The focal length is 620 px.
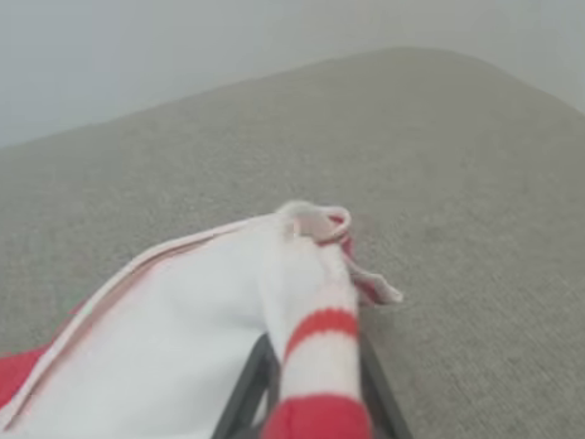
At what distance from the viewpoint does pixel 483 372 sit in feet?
0.525

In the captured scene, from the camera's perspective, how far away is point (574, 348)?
162mm

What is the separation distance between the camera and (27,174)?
28.7 cm

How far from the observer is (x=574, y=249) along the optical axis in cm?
19.7

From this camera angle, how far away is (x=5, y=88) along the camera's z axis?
19.61 inches

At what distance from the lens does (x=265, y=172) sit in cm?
25.9

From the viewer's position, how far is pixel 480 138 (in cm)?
26.7

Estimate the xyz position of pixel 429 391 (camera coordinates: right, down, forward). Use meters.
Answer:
(0.036, 0.045, 0.158)

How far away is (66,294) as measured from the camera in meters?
0.207

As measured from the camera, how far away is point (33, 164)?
0.296 meters

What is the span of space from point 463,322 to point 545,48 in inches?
20.67

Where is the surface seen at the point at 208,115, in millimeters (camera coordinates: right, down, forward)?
(-41, -50, 315)

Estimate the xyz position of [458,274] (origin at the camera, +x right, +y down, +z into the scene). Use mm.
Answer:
(53, 18, 193)
